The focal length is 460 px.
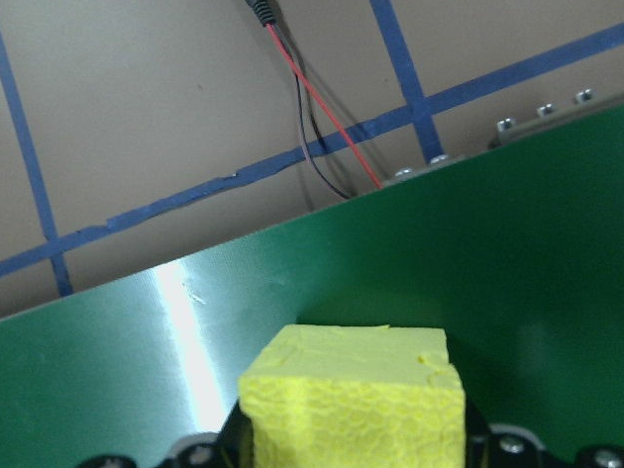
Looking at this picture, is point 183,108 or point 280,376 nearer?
point 280,376

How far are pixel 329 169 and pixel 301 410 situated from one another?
15.1cm

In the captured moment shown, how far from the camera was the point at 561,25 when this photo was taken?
225mm

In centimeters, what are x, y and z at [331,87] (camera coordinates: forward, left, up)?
(25.3, -1.1, 8.1)

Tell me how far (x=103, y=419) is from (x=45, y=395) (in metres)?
0.033

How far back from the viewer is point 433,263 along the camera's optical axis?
17.3cm

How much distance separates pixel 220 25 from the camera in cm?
26.8

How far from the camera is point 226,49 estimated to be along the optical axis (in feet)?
0.876

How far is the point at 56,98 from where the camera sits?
29.5cm

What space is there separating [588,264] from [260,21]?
0.207 m

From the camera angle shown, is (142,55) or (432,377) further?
(142,55)

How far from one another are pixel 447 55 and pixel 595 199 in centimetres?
11.8

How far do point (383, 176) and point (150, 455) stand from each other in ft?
0.577

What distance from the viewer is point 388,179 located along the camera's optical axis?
9.67 inches

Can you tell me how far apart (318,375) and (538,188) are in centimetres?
10.1

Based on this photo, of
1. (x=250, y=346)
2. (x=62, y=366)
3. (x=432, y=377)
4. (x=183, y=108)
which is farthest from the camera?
(x=183, y=108)

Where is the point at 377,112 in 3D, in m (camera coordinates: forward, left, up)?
(0.247, -0.036, 0.066)

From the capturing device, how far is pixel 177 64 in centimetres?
27.4

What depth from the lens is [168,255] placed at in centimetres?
27.7

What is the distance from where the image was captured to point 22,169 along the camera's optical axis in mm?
301

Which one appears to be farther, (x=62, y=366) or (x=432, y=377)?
(x=62, y=366)

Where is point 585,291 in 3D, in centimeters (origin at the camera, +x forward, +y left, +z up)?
(15.9, -9.6, -2.0)

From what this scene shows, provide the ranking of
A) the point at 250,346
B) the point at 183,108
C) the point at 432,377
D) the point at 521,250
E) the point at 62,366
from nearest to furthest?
the point at 432,377 → the point at 521,250 → the point at 250,346 → the point at 62,366 → the point at 183,108
